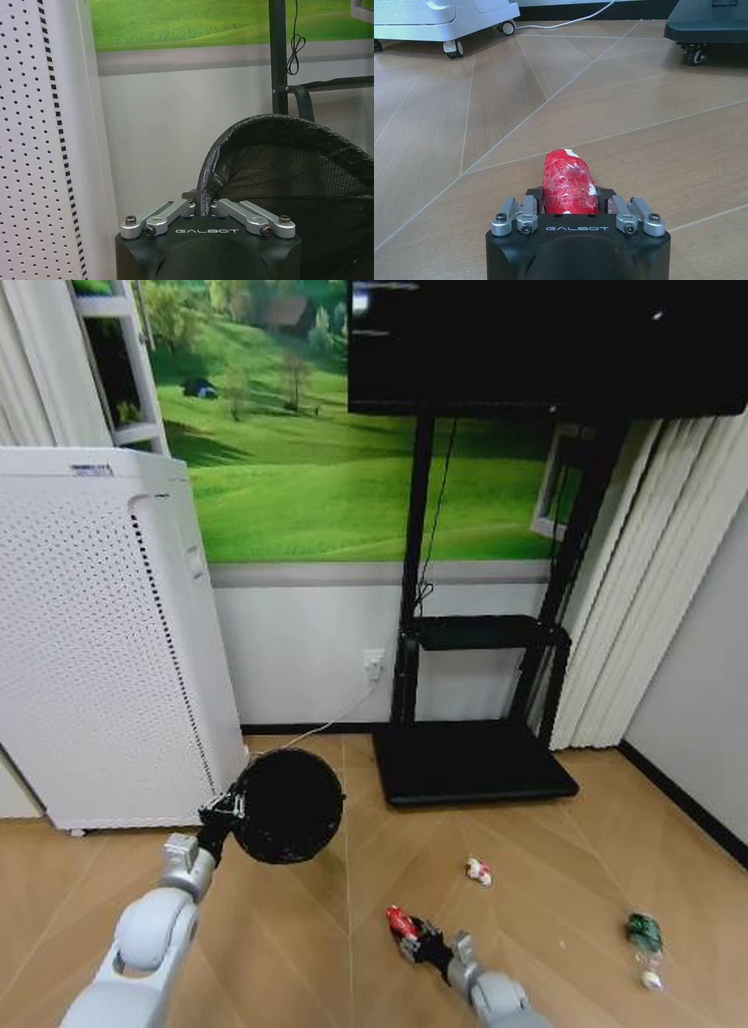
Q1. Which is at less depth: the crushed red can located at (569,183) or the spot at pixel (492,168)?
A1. The crushed red can located at (569,183).

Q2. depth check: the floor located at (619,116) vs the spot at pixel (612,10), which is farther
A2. The spot at pixel (612,10).

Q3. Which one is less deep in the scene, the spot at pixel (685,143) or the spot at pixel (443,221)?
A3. The spot at pixel (443,221).

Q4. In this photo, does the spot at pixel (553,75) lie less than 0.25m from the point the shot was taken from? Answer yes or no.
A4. No.

